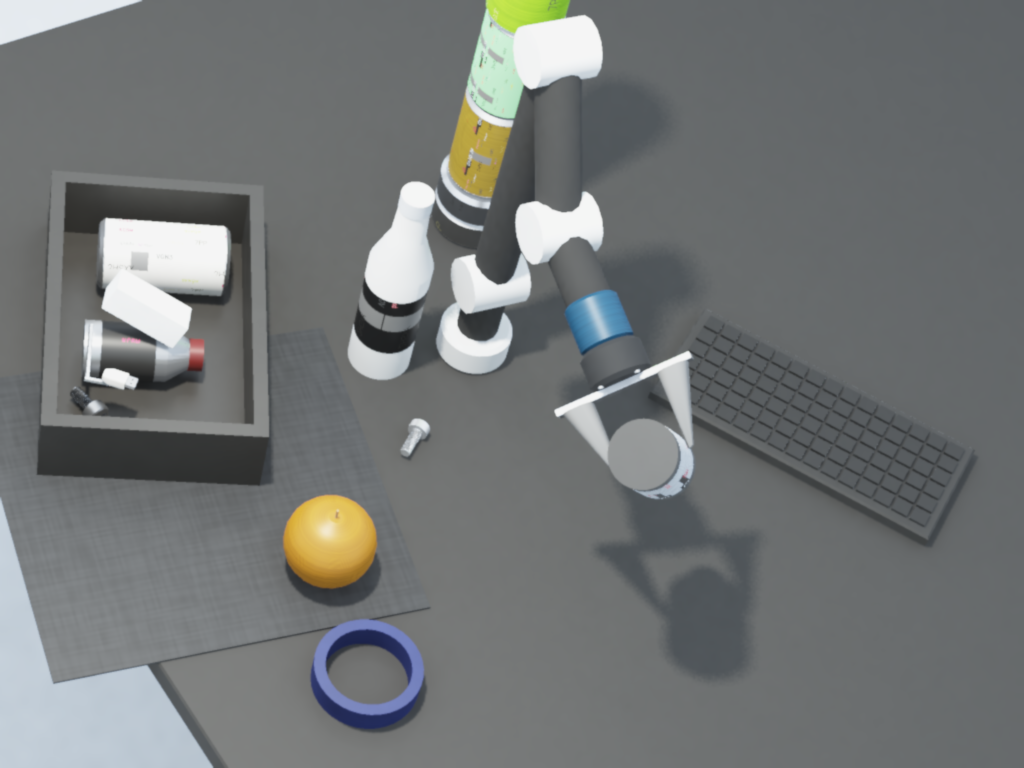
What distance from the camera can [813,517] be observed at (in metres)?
2.423

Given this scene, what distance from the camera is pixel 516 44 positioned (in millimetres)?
2159

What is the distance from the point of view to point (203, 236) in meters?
2.397

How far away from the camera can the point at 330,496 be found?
7.367 feet

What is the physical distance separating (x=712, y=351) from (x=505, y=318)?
212 millimetres

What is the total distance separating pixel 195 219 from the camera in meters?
2.454

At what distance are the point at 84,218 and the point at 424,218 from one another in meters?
0.373

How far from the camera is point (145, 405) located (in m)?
2.346

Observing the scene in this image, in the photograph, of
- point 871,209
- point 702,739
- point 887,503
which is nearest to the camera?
point 702,739

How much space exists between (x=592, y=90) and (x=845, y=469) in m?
0.537

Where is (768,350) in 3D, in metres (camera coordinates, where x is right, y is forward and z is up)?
(0.254, 2.519, 0.033)

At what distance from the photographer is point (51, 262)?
7.660ft

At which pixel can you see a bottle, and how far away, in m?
[651,459], 2.088 m

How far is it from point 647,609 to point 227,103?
2.314 feet

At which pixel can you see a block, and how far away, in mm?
(146, 308), 2294 mm

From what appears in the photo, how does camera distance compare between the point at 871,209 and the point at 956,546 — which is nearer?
the point at 956,546

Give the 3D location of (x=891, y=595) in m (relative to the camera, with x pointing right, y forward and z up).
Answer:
(0.356, 2.384, -0.198)

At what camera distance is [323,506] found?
2.228m

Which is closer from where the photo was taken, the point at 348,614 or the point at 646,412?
the point at 348,614
